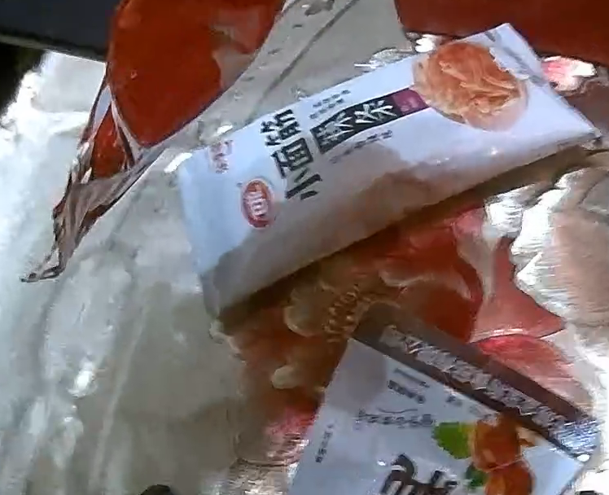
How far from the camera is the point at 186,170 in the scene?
8.97 inches

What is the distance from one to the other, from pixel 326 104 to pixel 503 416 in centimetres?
12.1

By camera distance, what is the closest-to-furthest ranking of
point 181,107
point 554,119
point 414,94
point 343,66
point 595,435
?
point 181,107 → point 595,435 → point 554,119 → point 414,94 → point 343,66

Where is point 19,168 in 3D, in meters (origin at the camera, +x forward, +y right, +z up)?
(0.277, -0.141, 0.044)

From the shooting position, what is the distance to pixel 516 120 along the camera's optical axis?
178mm

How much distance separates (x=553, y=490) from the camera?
13.4 cm

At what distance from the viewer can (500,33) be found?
0.216m

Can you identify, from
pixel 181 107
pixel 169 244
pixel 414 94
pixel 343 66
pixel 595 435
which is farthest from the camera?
pixel 343 66

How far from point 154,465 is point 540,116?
0.528 feet

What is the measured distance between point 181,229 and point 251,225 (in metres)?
0.040

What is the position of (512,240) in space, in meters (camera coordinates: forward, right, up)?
(0.180, 0.063, 0.003)

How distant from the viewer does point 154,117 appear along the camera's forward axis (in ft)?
0.290

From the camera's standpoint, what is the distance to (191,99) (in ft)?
0.298

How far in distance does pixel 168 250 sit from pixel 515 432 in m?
0.137

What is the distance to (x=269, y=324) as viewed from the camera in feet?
0.621

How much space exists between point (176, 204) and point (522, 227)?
128 millimetres

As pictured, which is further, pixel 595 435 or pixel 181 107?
pixel 595 435

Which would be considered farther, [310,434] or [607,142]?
[607,142]

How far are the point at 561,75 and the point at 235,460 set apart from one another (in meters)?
0.183

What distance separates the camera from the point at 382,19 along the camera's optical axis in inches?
10.48

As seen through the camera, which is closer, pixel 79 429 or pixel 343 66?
pixel 79 429

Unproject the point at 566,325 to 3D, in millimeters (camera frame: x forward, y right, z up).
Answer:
(159, 73, -20)

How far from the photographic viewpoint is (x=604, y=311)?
158 mm
